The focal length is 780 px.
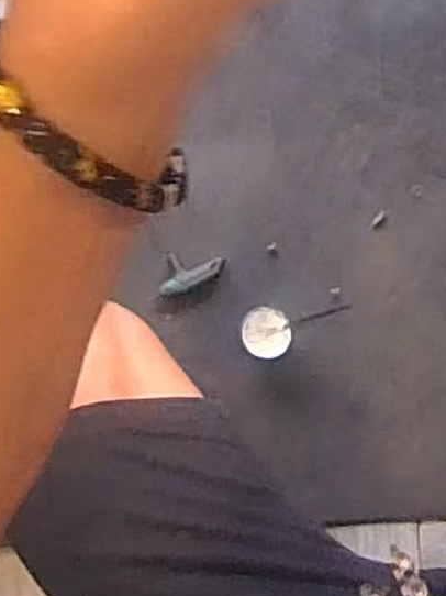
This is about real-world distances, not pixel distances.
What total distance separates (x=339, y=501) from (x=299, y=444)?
0.08 m

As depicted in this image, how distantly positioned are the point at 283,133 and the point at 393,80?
0.15m

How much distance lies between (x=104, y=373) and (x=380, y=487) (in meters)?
0.40

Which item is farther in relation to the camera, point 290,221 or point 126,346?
point 290,221

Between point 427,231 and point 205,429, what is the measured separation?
1.244 ft

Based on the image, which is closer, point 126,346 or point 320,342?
point 126,346

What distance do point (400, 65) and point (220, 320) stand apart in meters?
0.36

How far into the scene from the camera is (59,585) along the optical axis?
0.58 meters

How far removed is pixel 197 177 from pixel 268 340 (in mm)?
195

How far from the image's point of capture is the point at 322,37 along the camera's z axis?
899mm

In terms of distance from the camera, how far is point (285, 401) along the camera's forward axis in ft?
2.85

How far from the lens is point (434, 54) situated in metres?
0.90

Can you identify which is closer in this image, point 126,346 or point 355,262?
point 126,346

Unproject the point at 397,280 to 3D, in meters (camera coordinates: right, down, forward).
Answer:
(0.197, -0.019, 0.873)

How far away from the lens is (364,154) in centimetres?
88.6

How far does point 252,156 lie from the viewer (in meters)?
0.87

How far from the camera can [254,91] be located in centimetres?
88.3

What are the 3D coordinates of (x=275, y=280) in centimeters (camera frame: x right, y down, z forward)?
(5.9, -1.9, 87.4)

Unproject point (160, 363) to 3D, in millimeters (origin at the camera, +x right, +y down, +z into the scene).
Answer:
(-50, 53, 634)

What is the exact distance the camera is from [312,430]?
2.836 ft

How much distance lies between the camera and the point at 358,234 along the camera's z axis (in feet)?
2.87
